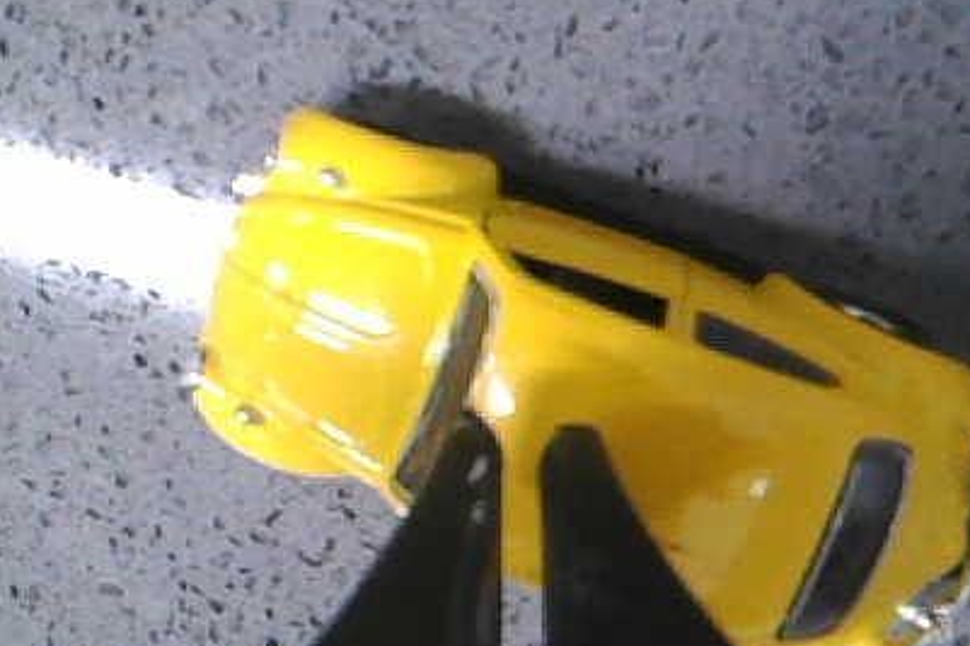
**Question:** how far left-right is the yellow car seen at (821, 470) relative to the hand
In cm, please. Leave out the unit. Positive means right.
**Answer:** 3.5

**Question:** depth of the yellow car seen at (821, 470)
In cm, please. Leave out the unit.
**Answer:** 13.4

